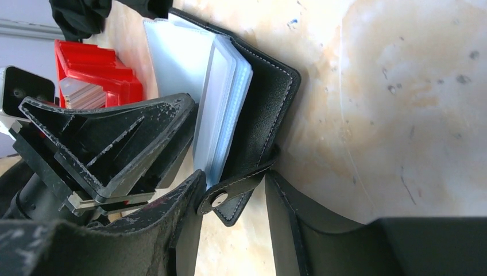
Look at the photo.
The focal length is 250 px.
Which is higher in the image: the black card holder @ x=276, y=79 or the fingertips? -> The black card holder @ x=276, y=79
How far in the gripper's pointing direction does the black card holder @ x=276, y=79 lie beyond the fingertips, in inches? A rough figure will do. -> Around 1 inch
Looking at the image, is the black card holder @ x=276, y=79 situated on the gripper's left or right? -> Right
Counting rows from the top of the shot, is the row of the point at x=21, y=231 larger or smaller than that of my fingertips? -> Larger
